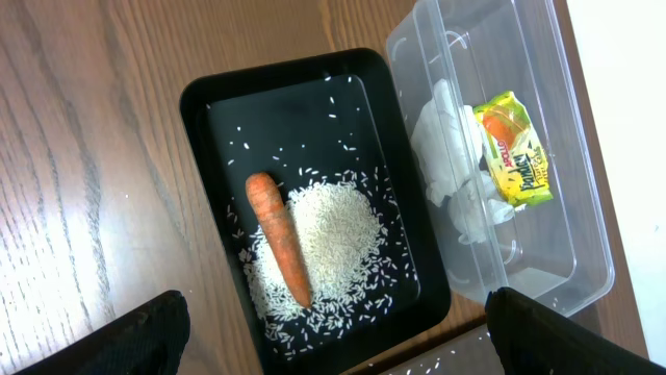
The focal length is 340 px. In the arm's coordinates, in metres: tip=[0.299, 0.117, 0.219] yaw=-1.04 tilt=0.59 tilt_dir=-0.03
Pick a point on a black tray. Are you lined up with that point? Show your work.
Black tray: at (269, 99)
Spot straight below the gripper: (249, 232)
Offset right in the image ~ 0.015 m
Offset up in the image ~ 0.124 m
Image right, in the arm's axes = (cos(yaw), sin(yaw)) = (cos(-1.04), sin(-1.04)) = (0.506, -0.862)
Image up, in the arm's axes = (-sin(yaw), cos(yaw)) = (0.862, 0.506)
Move = offset right * image right + offset up * image up = 0.015 * (0.506, -0.862) + 0.124 * (0.862, 0.506) = (0.114, 0.050) m
Goal = tip + move = (0.299, 0.117) + (0.114, 0.050) = (0.413, 0.167) m
Length of the move = sqrt(0.114**2 + 0.050**2) = 0.124 m
Lined up (within 0.02 m)? 0.124 >= 0.02, so no
